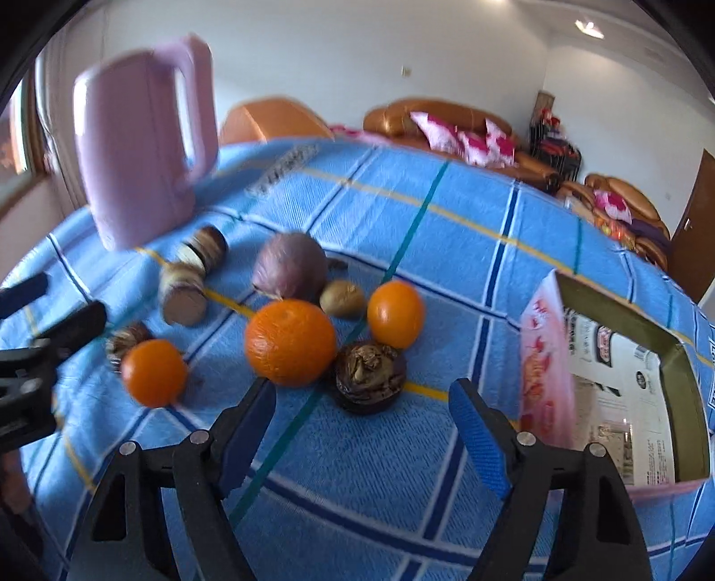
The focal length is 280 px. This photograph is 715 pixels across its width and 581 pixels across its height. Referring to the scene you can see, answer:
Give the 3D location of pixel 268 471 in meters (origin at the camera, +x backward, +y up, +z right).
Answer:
(-0.104, -0.074, -0.042)

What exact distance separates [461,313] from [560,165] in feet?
12.141

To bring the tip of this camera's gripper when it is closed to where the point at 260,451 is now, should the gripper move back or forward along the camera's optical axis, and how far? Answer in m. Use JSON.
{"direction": "back", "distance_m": 0.019}

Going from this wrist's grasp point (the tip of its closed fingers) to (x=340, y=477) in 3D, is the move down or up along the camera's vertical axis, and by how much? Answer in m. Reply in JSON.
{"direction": "down", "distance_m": 0.039}

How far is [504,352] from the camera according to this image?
161 millimetres

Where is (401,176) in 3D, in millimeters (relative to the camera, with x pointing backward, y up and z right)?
(-245, 128, 41)

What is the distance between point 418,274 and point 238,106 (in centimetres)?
123.5

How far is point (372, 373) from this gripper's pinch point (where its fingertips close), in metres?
0.009

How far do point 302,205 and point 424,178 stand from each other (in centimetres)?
12.0

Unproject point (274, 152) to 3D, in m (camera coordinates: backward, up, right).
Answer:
(-0.281, 0.187, -0.103)

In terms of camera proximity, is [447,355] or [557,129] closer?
[447,355]

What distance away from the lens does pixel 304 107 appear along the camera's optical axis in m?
0.893

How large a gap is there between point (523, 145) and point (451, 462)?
13.463 ft

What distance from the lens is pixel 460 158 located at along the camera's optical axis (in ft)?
5.760

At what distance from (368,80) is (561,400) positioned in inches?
100.94

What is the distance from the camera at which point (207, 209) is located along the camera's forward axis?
0.834ft

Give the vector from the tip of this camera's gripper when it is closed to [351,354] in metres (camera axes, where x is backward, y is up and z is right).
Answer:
(0.000, 0.014, -0.005)

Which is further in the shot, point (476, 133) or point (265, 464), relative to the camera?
point (476, 133)

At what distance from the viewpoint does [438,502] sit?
0.097 meters

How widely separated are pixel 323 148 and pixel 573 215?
284 millimetres

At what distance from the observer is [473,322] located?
0.177 metres

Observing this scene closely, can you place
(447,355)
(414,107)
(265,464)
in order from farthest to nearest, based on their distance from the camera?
1. (414,107)
2. (447,355)
3. (265,464)

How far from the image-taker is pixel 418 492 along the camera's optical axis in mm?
101

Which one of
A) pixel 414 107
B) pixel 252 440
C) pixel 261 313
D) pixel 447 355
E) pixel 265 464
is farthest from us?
pixel 414 107

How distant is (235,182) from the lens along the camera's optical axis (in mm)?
268

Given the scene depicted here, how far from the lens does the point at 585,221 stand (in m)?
0.208

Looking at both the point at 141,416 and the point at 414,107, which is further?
the point at 414,107
